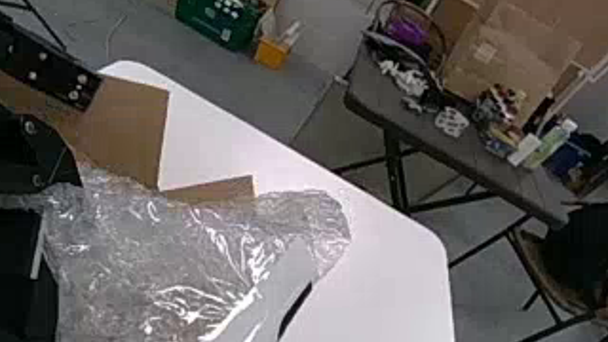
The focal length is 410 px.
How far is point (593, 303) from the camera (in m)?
1.595
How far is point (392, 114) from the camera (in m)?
1.184
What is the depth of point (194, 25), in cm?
302.3
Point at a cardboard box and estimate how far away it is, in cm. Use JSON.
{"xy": [510, 52], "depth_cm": 147.8}
